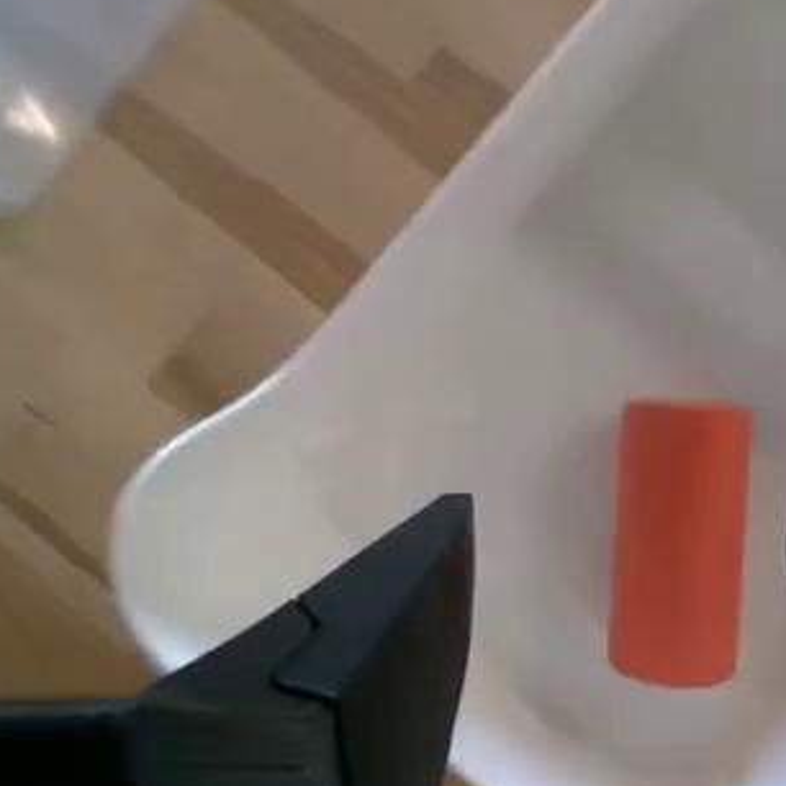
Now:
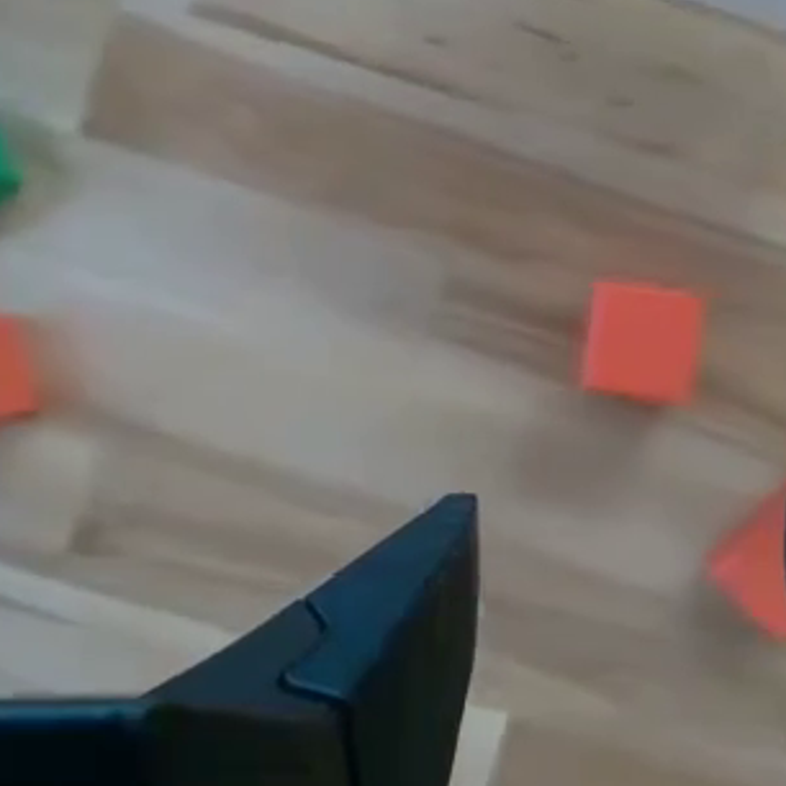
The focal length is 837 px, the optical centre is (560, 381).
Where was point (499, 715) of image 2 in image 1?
out of view
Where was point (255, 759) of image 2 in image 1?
on the gripper
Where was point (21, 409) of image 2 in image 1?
out of view
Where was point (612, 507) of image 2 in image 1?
out of view
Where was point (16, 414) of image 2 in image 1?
out of view
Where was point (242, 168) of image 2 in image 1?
out of view
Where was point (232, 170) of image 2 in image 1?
out of view
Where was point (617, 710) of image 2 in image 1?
out of view
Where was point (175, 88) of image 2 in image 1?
out of view
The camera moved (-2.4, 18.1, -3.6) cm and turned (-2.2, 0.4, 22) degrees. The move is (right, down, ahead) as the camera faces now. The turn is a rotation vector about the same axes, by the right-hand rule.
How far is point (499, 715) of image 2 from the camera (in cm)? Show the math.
In image 1: out of view, so can't triangulate
Estimated depth: about 25.7 cm
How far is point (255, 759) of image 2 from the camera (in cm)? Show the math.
In image 1: it moves with the camera, so can't triangulate
Estimated depth: about 4.4 cm
